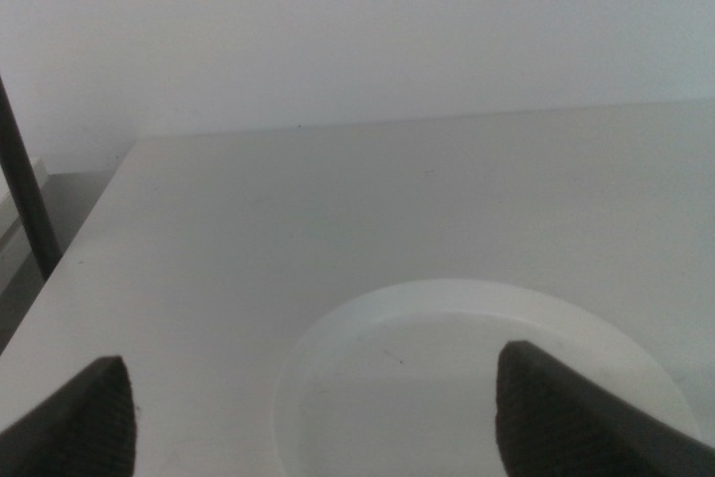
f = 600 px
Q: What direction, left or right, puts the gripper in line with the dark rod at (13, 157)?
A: left
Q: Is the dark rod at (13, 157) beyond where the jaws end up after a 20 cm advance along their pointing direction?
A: yes
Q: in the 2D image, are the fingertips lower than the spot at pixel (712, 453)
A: no
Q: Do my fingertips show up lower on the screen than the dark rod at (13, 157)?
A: yes
